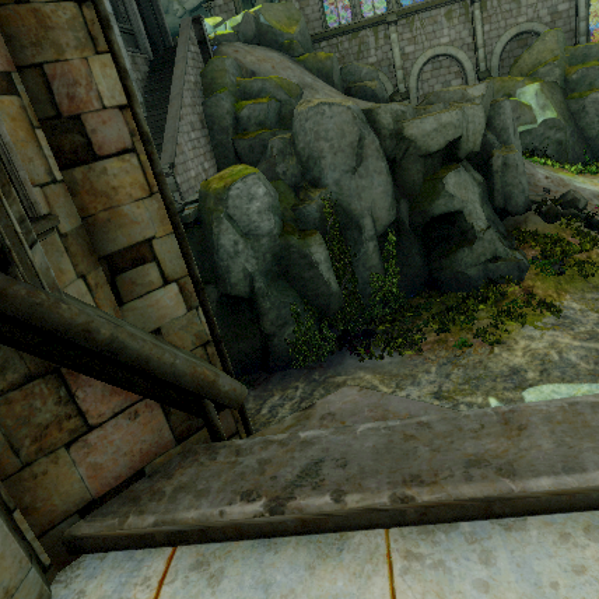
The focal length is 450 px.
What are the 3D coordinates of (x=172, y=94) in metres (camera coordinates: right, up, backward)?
(-5.14, 8.34, -17.72)

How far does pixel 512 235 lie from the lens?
18.4m

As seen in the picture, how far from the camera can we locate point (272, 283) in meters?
15.1

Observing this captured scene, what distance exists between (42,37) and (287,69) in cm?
2077

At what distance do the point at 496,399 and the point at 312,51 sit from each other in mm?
23400

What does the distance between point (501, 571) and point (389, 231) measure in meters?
15.8

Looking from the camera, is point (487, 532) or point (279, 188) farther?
point (279, 188)

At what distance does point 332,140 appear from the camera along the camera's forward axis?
50.9 ft

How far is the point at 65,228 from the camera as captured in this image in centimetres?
406

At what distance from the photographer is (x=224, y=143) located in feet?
67.0

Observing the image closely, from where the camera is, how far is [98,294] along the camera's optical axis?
4.39 metres

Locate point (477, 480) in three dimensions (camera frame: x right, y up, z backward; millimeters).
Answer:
(952, -960, -2447)

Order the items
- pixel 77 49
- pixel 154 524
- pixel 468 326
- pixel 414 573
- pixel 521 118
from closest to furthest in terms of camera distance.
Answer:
1. pixel 414 573
2. pixel 154 524
3. pixel 77 49
4. pixel 468 326
5. pixel 521 118

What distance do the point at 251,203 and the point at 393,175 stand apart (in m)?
5.95

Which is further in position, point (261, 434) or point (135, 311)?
point (135, 311)

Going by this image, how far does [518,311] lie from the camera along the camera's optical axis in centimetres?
1525

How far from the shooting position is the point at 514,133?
1945 centimetres

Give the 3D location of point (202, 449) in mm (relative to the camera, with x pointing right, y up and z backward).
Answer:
(-689, -1053, -3226)

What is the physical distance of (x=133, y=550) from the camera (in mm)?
2887

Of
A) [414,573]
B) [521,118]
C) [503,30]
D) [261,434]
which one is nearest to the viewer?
[414,573]

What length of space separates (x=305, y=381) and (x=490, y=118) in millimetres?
13531

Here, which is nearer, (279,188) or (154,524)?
(154,524)

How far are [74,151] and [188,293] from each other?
1.84 meters
